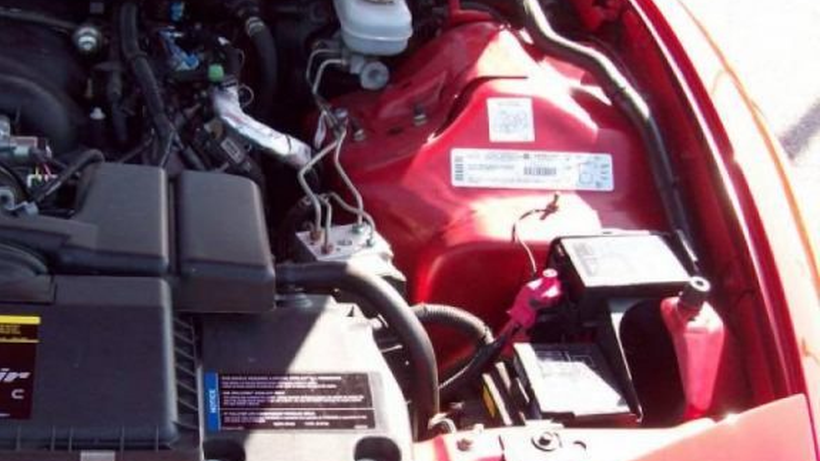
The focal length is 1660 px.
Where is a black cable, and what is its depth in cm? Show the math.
Position in the image: (390, 316)
Endpoints: (323, 263), (438, 413)
Size in pixels = √((438 − 323)² + (413 − 263)²) = 189 px
Actual size ≈ 19.2 cm
Distance = focal length × actual size ÷ size in pixels = 1660 × 19.2 ÷ 189 = 168.6 cm
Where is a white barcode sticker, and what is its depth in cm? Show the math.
Position in the image: (532, 170)
Endpoints: (452, 167), (613, 173)
Size in pixels = √((613 − 452)² + (173 − 167)²) = 161 px
Actual size ≈ 18.7 cm
Distance = focal length × actual size ÷ size in pixels = 1660 × 18.7 ÷ 161 = 192.8 cm
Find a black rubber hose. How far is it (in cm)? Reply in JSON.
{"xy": [605, 76], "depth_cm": 200.6}
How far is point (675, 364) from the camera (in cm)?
168.9
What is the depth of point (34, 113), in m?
1.897
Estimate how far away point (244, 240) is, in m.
1.590
